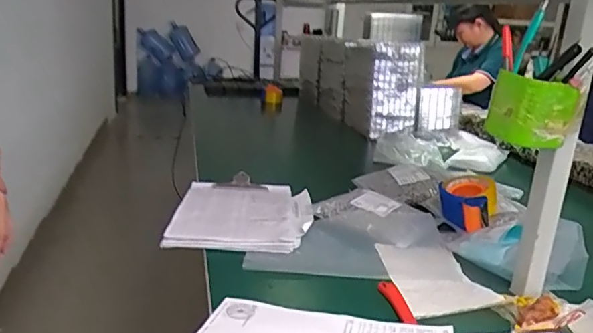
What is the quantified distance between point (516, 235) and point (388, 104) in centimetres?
107.9

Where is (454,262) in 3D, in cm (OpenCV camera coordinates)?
(25.6, 15.5, 84.2)

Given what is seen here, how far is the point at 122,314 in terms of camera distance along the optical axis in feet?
5.478

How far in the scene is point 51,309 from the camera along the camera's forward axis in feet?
5.800

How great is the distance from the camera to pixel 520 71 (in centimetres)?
64.3

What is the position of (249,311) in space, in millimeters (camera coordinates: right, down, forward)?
(-61, 189, 676)

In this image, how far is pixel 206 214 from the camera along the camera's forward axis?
96.4 centimetres

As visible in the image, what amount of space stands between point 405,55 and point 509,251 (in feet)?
3.734

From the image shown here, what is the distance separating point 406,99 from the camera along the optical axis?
5.910ft

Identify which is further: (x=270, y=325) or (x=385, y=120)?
(x=385, y=120)

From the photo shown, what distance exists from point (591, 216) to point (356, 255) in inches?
28.07

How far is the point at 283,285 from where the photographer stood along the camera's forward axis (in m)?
0.784

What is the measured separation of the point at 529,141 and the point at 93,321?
1.546 meters

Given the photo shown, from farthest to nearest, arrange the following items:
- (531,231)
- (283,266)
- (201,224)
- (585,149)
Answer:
(585,149)
(201,224)
(283,266)
(531,231)

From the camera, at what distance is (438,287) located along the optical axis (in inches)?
30.31

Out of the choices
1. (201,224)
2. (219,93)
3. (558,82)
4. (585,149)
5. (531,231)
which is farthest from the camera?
(219,93)

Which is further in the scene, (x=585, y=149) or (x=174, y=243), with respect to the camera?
(x=585, y=149)

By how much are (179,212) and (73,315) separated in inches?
41.46

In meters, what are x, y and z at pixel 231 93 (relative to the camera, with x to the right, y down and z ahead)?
(-0.314, -0.353, 2.537)

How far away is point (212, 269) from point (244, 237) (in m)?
0.083

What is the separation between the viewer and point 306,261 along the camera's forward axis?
2.738 feet

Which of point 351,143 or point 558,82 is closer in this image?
point 558,82

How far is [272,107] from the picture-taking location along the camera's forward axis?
2445mm
